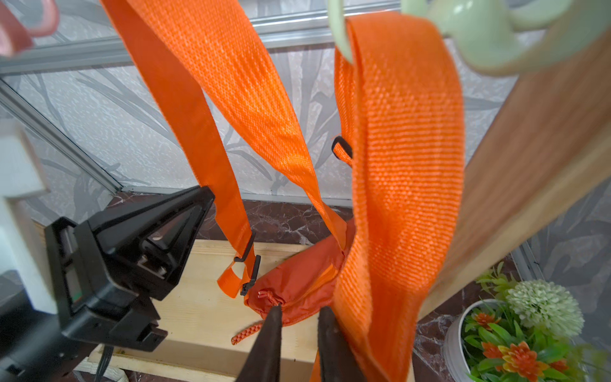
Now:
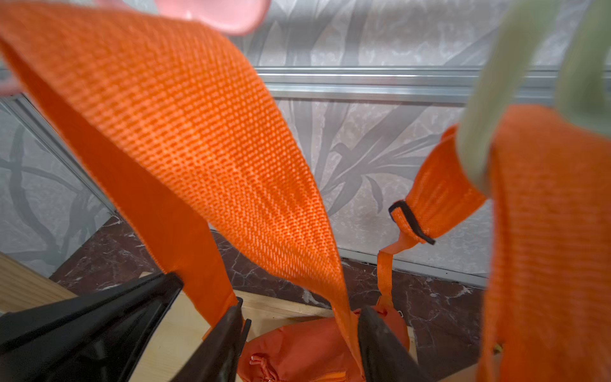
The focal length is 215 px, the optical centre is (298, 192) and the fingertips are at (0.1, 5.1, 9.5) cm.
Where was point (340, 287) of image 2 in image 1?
[307, 168]
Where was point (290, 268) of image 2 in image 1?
[267, 144]
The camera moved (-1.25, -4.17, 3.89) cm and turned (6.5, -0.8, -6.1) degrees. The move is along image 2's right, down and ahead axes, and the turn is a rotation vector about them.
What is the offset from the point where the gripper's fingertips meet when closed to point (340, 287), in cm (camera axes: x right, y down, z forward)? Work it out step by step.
Match in image 1: (307, 168)
Lens distortion: small, but non-square pixels can throw off triangulation
Depth by eye: about 10.0 cm
Right of the camera: about 2.0 cm
Down from the camera: about 4.1 cm
Offset = (right, down, depth) - fingertips = (2.0, 4.1, 10.0) - (0.1, 5.1, 9.5) = (1.9, -1.0, 0.5) cm
Would the fingertips close on that exact spot? maybe
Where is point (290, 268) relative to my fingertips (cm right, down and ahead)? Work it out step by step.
Match in image 1: (267, 144)
Lens distortion: small, but non-square pixels can throw off triangulation
Depth by eye: about 9.7 cm
Right of the camera: about -0.4 cm
Down from the camera: about 3.2 cm
Offset = (right, down, depth) - fingertips = (-0.4, 3.2, 9.7) - (0.1, 5.1, 9.5) = (-0.5, -1.9, 0.2) cm
Would the fingertips close on that exact spot? maybe
